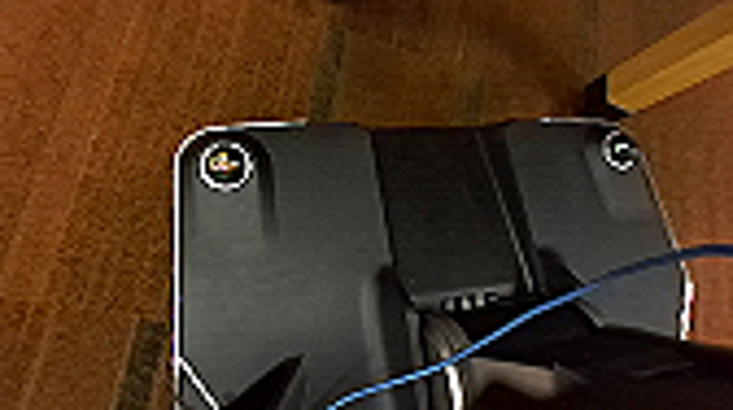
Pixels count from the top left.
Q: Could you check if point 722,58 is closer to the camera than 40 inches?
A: Yes.
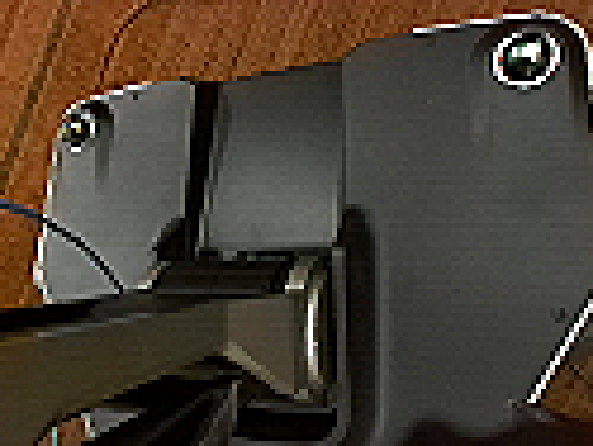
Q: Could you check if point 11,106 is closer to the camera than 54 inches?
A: Yes.
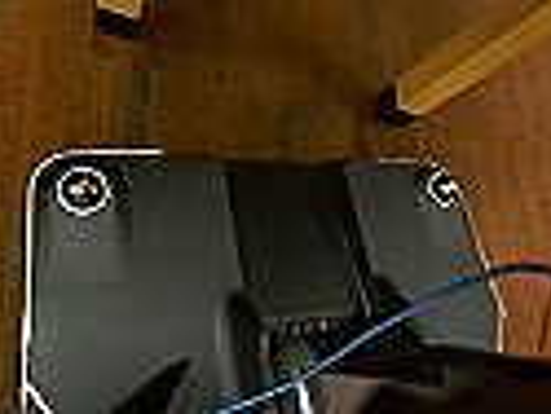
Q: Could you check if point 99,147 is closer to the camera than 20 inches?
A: No.
